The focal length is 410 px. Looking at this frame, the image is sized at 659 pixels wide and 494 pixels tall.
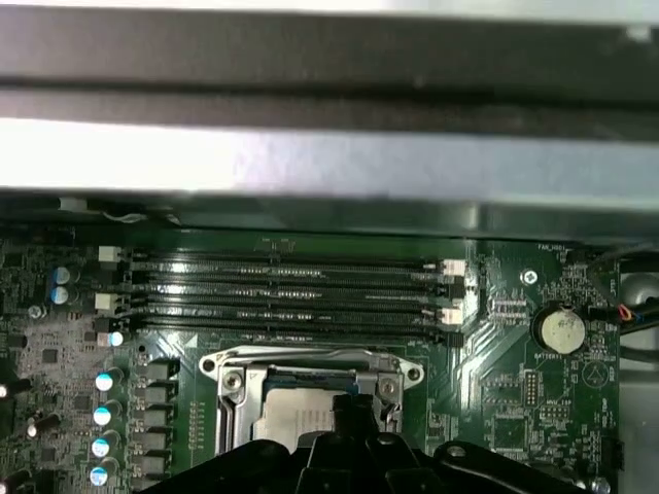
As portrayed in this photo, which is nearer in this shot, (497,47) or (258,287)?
(497,47)

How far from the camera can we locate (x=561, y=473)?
18.4cm

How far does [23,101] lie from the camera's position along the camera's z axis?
0.04m

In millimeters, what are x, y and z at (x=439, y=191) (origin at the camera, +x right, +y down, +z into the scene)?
(11, -6, 41)

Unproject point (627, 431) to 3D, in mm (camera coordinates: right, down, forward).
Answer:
(149, 89, 200)

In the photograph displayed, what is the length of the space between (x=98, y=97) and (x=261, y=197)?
0.063 ft

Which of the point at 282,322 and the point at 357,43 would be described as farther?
the point at 282,322

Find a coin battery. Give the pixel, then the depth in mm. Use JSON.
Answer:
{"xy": [561, 329], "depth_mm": 183}

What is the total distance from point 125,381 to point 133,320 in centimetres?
2.9

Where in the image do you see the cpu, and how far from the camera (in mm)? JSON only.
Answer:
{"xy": [290, 416], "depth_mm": 180}

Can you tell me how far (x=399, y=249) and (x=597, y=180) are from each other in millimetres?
147

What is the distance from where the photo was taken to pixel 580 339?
18.3 centimetres

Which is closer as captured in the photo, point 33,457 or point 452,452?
point 452,452

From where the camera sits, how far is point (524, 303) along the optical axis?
0.622ft

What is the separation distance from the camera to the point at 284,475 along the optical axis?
10.4 centimetres

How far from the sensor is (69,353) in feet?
0.62

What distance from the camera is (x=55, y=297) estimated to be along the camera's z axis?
182mm

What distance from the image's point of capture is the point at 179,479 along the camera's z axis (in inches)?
3.73

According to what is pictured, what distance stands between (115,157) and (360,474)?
3.84 inches
